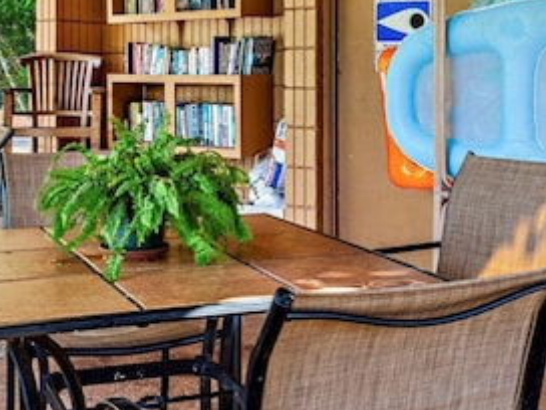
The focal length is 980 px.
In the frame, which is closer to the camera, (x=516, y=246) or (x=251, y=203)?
(x=516, y=246)

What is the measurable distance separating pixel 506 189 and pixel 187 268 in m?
0.82

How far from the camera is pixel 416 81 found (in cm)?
418

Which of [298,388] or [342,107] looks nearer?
[298,388]

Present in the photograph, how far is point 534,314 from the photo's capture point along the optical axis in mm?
1480

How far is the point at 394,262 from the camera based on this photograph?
230cm

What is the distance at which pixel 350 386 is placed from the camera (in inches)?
53.2

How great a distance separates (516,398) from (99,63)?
5.47m

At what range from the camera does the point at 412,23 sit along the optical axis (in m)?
5.11

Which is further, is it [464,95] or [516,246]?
[464,95]

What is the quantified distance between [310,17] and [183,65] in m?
1.24

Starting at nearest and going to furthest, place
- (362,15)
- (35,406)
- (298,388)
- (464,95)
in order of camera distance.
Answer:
(298,388) → (35,406) → (464,95) → (362,15)

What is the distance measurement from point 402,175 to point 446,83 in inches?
24.2

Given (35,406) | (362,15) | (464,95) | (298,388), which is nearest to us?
(298,388)

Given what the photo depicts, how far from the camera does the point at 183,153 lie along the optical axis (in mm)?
2294

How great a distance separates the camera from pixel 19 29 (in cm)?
1463

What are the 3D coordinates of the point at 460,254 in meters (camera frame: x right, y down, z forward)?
(0.46, 0.12, 2.48)

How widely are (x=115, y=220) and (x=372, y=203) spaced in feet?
11.1

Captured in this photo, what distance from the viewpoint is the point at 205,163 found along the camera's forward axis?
88.6 inches

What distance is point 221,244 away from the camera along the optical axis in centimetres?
231

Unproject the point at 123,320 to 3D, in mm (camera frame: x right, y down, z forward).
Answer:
(-259, 198, 1702)

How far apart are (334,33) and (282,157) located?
2.57 ft

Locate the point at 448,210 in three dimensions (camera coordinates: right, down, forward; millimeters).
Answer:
(446, 10, 2550)
